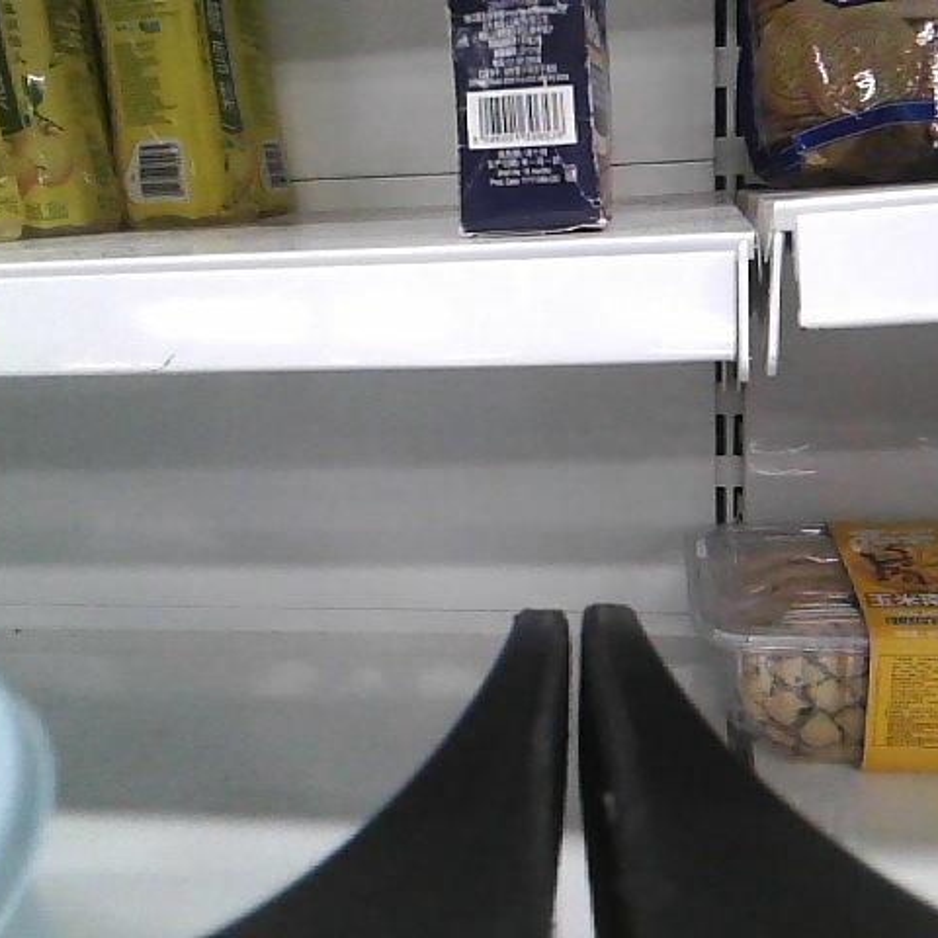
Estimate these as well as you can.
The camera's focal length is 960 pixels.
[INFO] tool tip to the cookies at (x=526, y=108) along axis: 18 centimeters
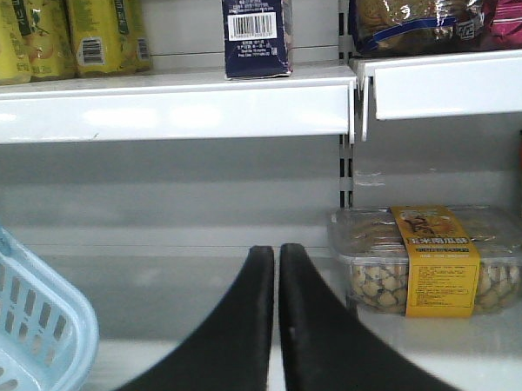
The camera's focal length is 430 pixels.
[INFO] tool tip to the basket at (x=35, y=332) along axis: 20 centimeters
